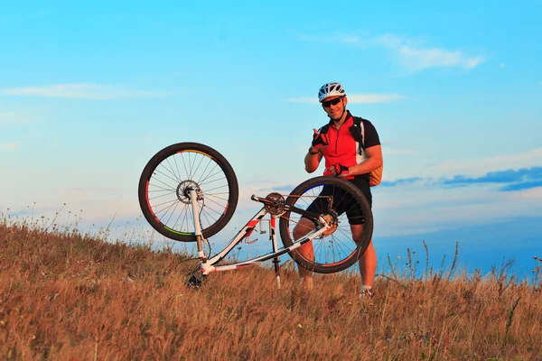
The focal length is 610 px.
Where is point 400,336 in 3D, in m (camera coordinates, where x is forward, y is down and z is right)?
(7.33, 1.88, 1.57)

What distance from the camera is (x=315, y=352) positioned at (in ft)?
19.9

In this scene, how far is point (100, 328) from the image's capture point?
5.74 m

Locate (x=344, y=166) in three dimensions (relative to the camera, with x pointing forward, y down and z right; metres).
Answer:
(8.49, -0.20, 1.03)

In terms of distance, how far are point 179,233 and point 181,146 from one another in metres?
1.27

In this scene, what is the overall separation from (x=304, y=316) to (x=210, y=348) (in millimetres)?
2000

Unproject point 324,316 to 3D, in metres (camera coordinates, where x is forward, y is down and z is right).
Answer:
(7.85, 1.76, 0.70)

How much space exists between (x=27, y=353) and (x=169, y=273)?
16.5 feet

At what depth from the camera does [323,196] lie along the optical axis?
27.7ft

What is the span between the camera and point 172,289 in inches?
313

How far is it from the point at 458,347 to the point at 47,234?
8.29 meters

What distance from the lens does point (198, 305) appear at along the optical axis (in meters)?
7.09

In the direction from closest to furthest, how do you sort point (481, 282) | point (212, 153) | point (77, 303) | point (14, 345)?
point (14, 345), point (77, 303), point (212, 153), point (481, 282)

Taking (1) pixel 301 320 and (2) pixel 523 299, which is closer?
(1) pixel 301 320

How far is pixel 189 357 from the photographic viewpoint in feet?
18.1

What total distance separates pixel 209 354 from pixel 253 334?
830 millimetres

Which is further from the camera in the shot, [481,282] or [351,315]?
[481,282]

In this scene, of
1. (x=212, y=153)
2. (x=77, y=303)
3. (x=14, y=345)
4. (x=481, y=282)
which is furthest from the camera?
(x=481, y=282)

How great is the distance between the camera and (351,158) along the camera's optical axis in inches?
342

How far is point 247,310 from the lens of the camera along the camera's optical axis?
23.5ft

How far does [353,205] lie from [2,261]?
18.7 feet

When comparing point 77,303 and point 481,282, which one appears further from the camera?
point 481,282

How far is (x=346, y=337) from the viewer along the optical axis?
7.02 meters
